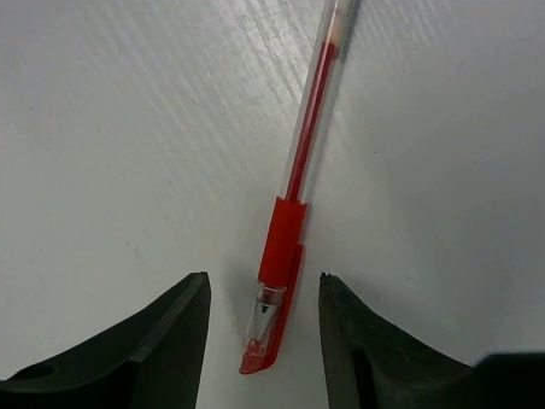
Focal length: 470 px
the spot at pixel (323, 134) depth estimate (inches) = 6.0
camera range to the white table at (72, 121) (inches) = 6.8
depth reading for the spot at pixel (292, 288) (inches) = 6.4
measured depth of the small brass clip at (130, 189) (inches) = small brass clip not visible
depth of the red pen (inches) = 6.1
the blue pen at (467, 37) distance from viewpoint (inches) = not visible
